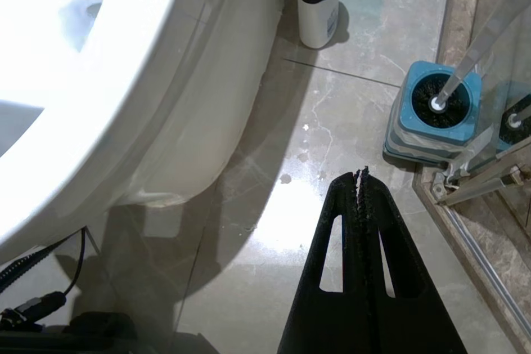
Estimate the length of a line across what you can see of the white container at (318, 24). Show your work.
Real size ≈ 6.8 cm
Opposite edges: (298, 24), (337, 24)
Size in pixels = 337 - 298 = 39 px
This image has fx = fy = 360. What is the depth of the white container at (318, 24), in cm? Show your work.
Depth = focal length · real size / size in pixels = 360 · 6.8 / 39 = 62.8 cm
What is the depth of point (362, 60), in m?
0.665
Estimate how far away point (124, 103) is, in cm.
24.4
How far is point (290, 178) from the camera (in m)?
0.635
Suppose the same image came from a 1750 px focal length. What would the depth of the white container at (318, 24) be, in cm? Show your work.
Depth = focal length · real size / size in pixels = 1750 · 6.8 / 39 = 305.1 cm
